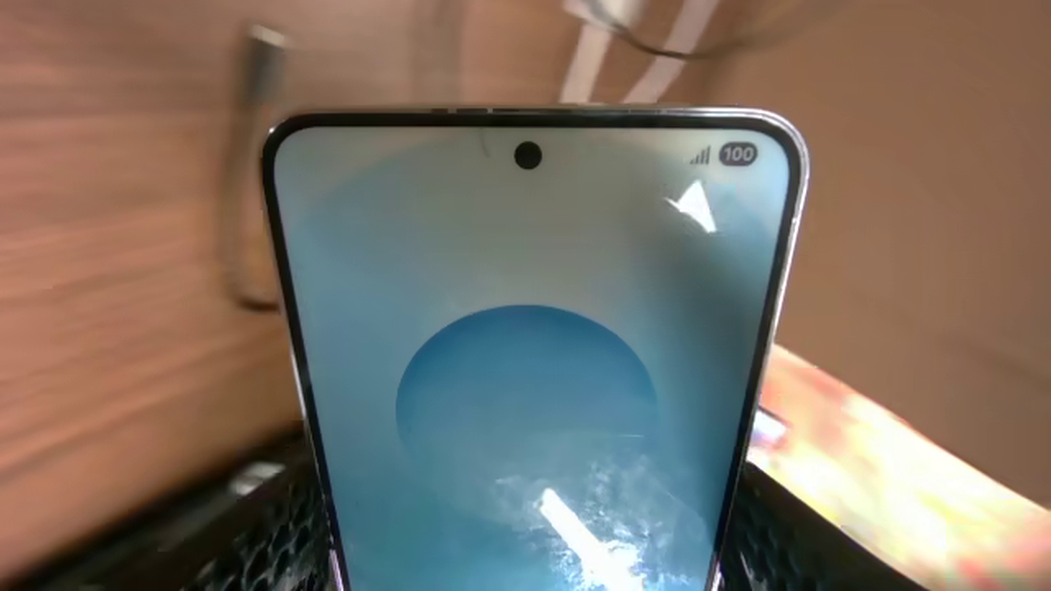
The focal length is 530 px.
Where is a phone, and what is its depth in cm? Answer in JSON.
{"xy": [534, 253], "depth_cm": 7.6}
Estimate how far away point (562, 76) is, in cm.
43.6
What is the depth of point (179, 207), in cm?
25.8
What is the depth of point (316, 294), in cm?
7.9
